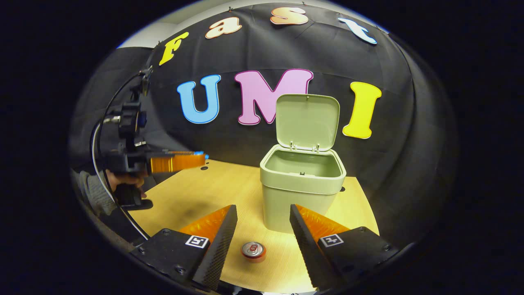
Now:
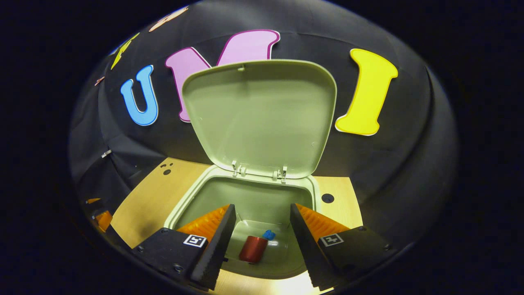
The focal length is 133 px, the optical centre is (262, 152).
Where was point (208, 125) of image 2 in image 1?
[284, 119]
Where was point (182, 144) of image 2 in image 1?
[228, 143]
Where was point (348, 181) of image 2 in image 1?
[355, 179]
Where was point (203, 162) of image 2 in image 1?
[238, 163]
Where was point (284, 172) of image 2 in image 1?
[318, 146]
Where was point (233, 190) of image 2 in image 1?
[283, 166]
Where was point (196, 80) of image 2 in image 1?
[285, 97]
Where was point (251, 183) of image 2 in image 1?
[297, 158]
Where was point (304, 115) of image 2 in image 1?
[327, 116]
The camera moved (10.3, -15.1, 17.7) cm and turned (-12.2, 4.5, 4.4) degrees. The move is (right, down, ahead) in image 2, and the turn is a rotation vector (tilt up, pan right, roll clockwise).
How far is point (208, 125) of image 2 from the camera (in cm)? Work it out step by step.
In image 1: (284, 119)
Lens distortion: too large to triangulate
Depth ≈ 17.7 cm
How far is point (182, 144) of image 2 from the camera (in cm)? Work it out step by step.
In image 1: (228, 143)
Lens distortion: too large to triangulate
Depth ≈ 51.9 cm
